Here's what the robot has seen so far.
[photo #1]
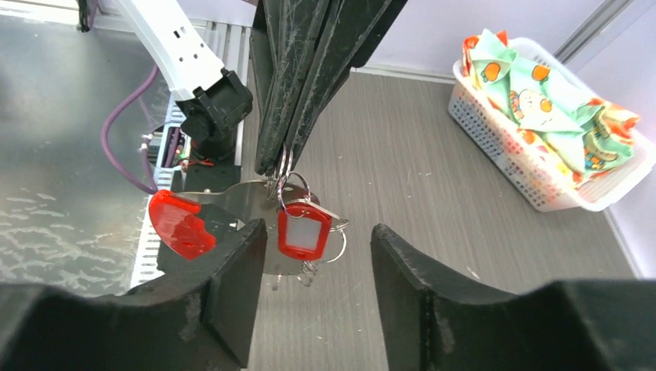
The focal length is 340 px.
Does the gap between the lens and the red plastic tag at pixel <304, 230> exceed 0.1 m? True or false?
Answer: true
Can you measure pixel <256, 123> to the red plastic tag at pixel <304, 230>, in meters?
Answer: 0.474
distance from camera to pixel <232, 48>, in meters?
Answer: 0.661
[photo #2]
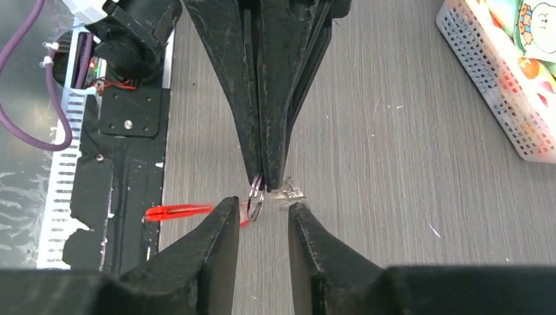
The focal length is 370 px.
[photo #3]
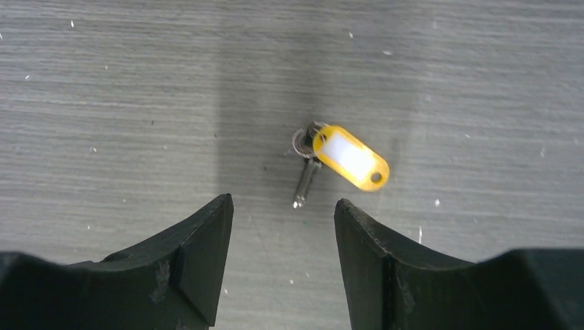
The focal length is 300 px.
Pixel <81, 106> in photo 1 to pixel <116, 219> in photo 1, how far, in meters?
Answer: 0.216
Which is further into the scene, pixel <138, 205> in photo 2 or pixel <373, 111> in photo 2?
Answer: pixel <373, 111> in photo 2
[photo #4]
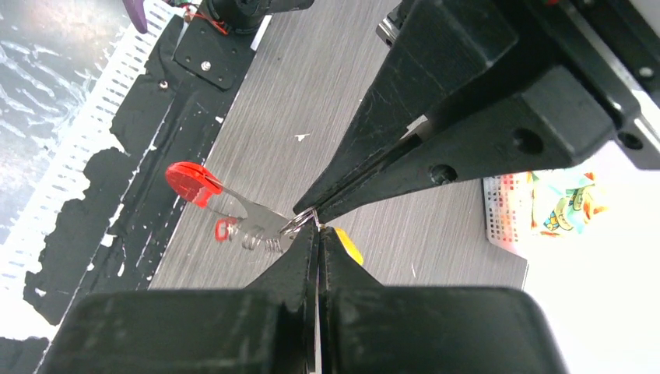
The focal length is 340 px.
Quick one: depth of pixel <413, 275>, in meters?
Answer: 0.567
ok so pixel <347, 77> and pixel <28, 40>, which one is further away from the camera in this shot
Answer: pixel <347, 77>
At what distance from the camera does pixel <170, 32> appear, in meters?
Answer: 0.374
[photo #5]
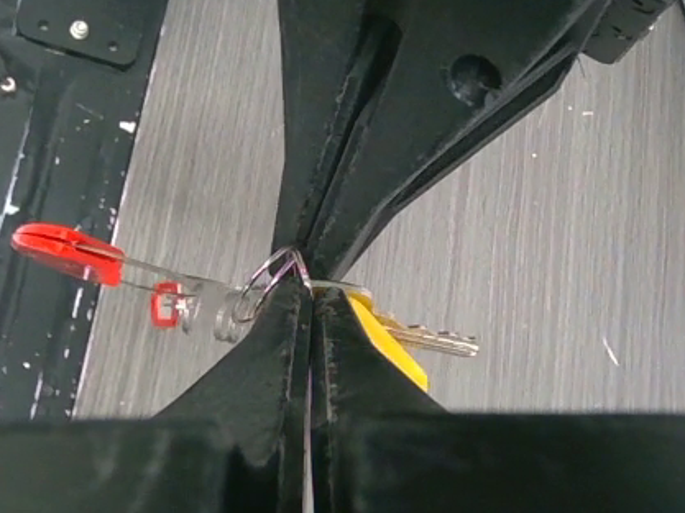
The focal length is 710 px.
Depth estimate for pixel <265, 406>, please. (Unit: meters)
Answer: 0.084
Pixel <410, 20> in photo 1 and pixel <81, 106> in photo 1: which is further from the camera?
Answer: pixel <410, 20> in photo 1
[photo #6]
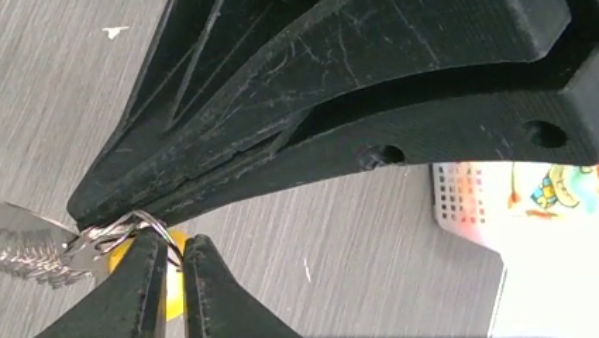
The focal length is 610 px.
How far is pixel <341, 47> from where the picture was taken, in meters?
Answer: 0.115
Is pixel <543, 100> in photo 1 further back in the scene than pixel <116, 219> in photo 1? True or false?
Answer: true
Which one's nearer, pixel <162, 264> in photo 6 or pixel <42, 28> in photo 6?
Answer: pixel <162, 264> in photo 6
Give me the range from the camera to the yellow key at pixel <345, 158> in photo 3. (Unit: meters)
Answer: 0.168
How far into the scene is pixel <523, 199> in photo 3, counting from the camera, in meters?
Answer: 0.173
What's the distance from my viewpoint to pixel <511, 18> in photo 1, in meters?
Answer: 0.706
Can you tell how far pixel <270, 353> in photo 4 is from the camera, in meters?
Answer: 0.040
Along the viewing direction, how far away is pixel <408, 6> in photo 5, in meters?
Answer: 0.100
